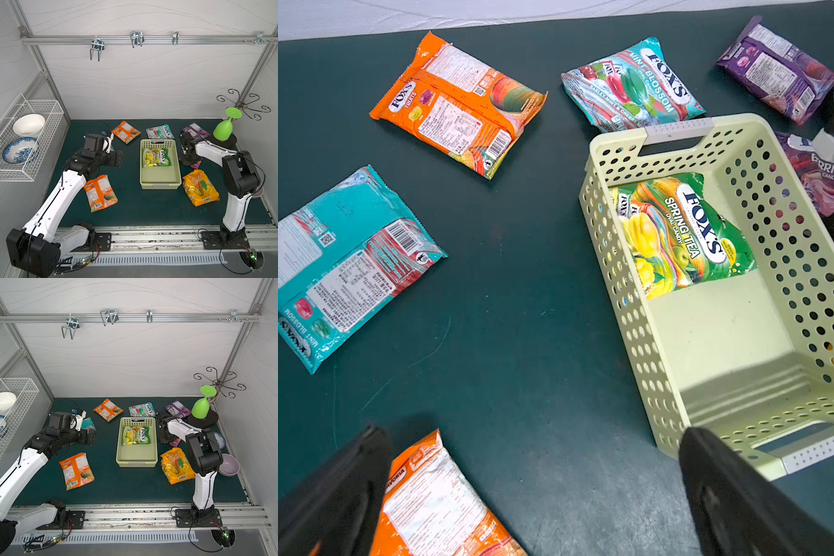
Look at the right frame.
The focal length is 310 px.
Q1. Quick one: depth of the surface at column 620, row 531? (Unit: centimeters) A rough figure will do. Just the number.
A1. 28

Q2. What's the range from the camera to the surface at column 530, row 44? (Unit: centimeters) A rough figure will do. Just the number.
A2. 42

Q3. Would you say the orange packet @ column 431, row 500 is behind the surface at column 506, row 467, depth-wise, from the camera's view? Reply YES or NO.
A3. NO

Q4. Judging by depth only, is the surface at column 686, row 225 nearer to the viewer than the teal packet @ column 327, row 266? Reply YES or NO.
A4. NO

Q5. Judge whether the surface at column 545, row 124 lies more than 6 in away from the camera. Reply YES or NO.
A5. YES

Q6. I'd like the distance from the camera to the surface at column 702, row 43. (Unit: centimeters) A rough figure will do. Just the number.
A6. 48

